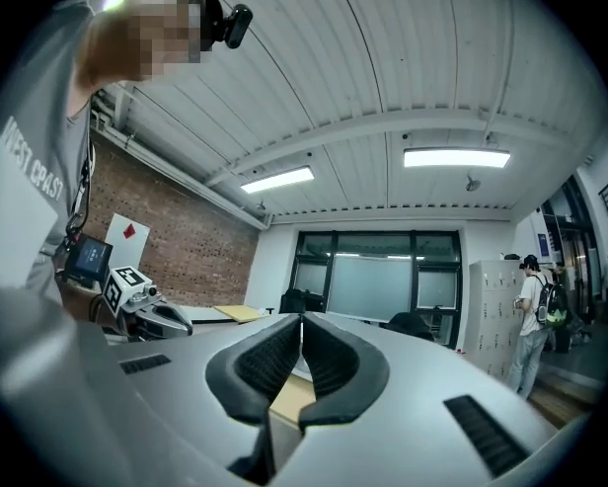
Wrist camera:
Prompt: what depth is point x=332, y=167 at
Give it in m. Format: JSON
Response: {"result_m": 2.117}

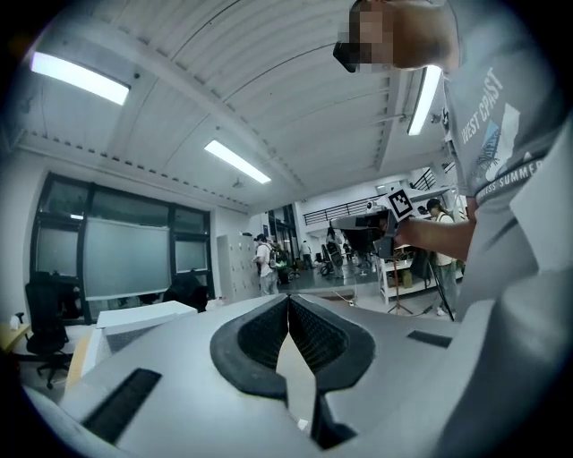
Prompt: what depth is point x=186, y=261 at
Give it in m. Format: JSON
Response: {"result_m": 2.503}

